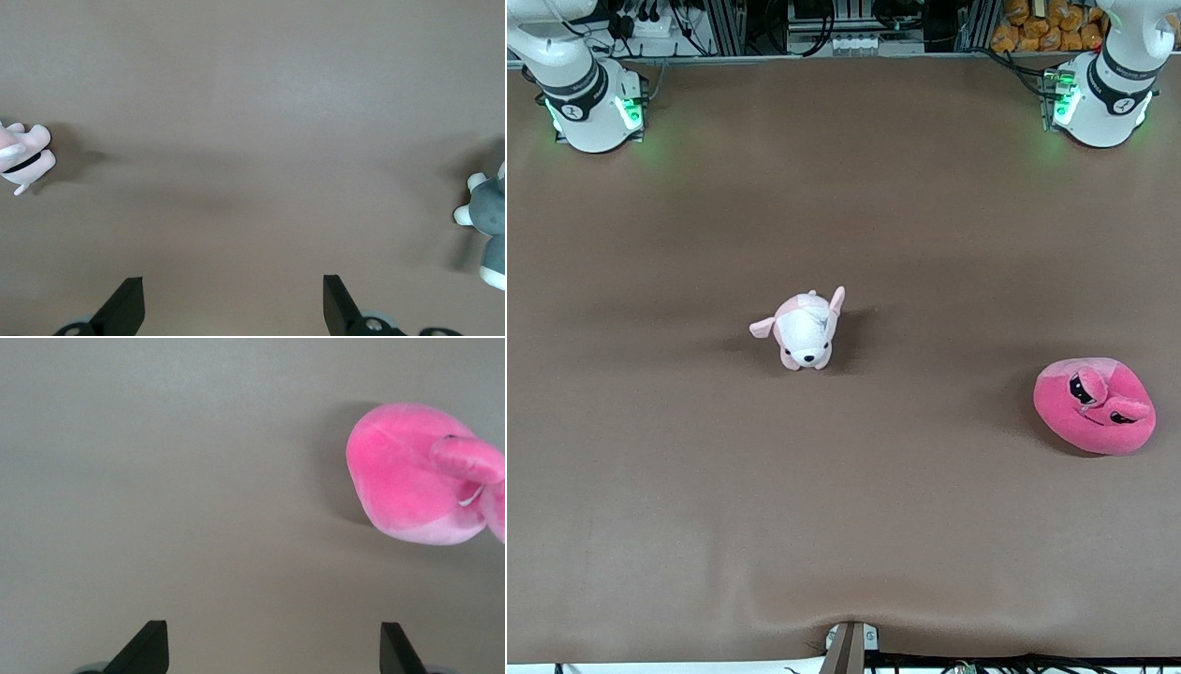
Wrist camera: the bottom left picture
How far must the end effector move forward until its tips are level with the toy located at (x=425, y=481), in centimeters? Roughly 17.6 centimeters.
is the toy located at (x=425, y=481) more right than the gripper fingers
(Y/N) Y.
